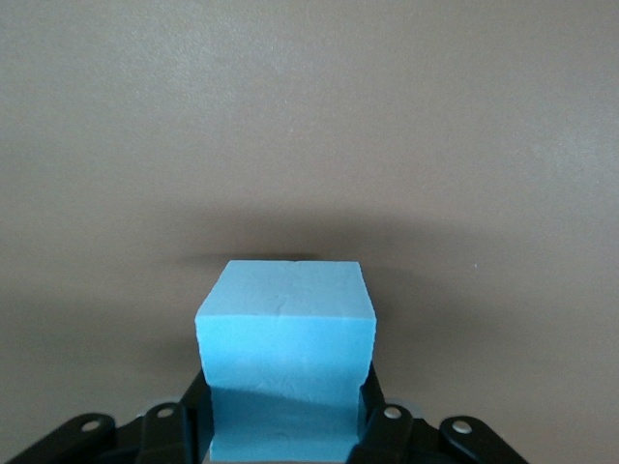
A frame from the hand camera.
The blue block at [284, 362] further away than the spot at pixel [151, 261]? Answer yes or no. No
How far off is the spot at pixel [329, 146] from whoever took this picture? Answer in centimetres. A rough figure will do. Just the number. 18
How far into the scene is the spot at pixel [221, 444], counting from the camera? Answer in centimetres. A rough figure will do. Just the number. 14
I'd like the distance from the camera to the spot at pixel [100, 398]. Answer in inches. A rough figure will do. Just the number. 8
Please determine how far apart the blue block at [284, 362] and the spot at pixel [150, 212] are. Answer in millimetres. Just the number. 103
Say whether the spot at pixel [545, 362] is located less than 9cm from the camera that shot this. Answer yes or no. No
